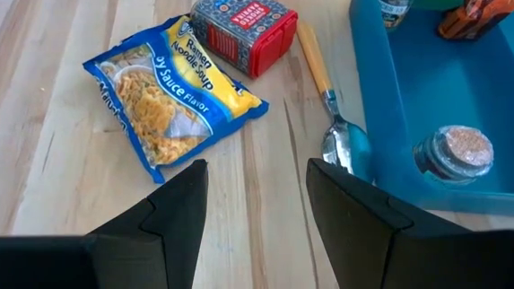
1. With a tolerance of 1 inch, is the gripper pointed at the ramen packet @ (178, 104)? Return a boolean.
false
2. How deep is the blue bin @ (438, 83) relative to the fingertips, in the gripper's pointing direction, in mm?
about 190 millimetres
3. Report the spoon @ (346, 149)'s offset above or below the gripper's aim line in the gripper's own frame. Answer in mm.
down: 49 millimetres
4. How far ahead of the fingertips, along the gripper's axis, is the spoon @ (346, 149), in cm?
about 12.7 centimetres
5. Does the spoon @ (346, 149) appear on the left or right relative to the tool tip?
right
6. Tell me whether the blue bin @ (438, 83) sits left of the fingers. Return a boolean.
false
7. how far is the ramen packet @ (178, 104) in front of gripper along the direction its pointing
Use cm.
about 12.9 centimetres
